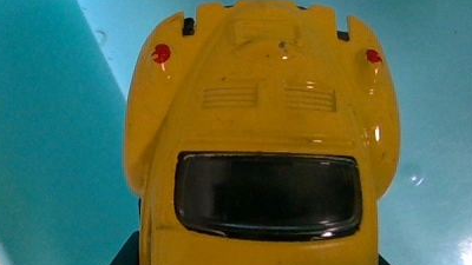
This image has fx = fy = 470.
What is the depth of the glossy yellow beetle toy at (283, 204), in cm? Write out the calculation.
Actual size ≈ 3.5 cm
Edge pixels: (142, 206), (376, 204)
Apparent size = √((376 − 142)² + (206 − 204)²) = 234 px
Distance from the camera = focal length × actual size ÷ apparent size = 470 × 3.5 ÷ 234 = 7.0 cm
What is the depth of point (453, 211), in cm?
20.1
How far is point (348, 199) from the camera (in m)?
0.07
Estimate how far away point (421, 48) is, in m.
0.19
